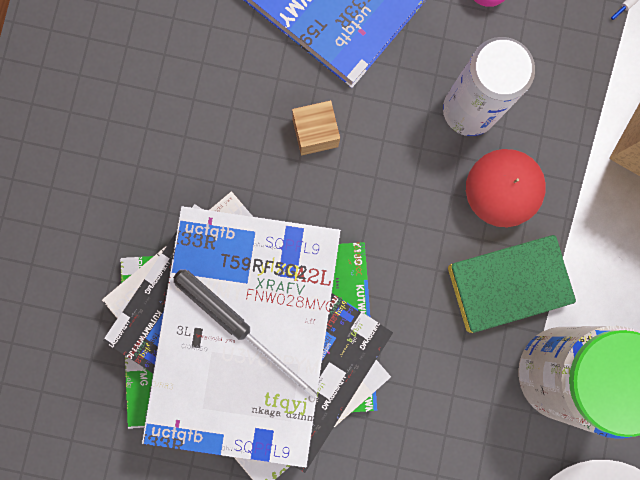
### How far does the camera sit from the block at (316, 127)? Answer in inches. Leave out the unit.
30.1

### How far does the camera sit from the jar at (585, 378)? Answer in inches. Leave out the unit.
24.8

### How far does the camera sit from the screwdriver at (229, 320)? Answer in inches. Leave out the unit.
26.9

### How far does the camera sit from the spot at (401, 176)? Answer in inches. Leave out the unit.
31.4

### How far does the camera sit from the spot at (238, 425)? Answer in inches. Leave out the unit.
27.1

